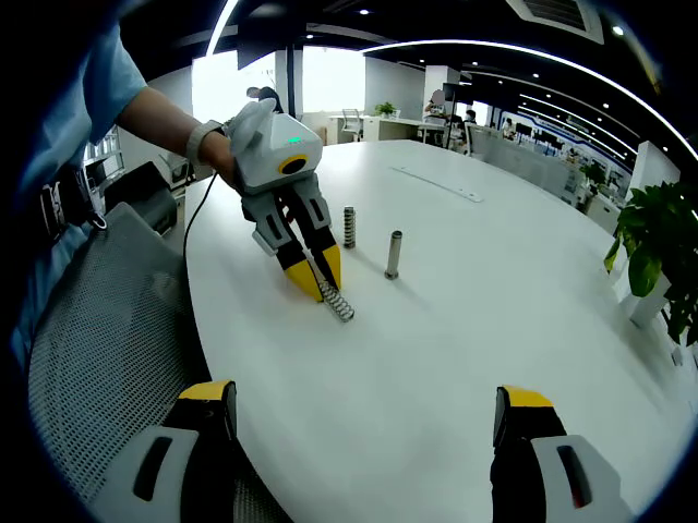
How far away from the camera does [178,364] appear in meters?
0.177

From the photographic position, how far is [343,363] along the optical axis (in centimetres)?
19.3

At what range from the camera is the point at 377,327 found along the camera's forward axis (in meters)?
0.223

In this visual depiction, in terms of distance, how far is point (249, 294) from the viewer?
0.820 feet

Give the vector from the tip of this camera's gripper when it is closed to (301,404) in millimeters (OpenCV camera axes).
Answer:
(-50, 42, 36)

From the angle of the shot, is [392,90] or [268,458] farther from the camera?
[392,90]

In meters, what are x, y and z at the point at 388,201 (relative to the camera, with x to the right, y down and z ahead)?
(0.061, -0.151, 0.446)

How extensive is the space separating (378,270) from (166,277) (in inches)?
12.25

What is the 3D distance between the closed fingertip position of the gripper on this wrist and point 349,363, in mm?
70

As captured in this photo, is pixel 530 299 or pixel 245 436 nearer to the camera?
pixel 245 436

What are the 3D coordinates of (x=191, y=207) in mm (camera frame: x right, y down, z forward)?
(-427, -175, 461)

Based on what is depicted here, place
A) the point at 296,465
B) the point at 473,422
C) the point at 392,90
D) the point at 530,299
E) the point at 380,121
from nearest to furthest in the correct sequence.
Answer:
the point at 296,465
the point at 473,422
the point at 530,299
the point at 380,121
the point at 392,90

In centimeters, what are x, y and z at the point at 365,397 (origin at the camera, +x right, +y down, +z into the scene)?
(0.6, 9.8, 17.0)

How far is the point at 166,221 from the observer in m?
1.174

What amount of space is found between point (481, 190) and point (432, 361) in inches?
21.90

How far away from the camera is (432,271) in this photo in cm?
28.7

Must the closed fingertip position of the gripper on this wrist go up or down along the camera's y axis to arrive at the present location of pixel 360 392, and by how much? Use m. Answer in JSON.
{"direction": "down", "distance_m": 0.034}

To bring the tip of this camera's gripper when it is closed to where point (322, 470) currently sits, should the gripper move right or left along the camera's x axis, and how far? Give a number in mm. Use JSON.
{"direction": "left", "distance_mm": 30}

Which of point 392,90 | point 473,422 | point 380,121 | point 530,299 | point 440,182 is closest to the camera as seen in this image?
point 473,422

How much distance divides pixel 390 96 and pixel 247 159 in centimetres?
564.8

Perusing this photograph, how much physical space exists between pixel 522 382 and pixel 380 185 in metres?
0.480

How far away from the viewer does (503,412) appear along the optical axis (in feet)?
0.251

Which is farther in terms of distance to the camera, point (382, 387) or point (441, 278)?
point (441, 278)

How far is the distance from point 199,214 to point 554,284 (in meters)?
0.711

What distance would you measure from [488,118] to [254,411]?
5.480 metres

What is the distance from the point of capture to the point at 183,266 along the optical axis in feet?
1.010

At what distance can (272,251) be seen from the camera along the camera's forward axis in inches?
8.32
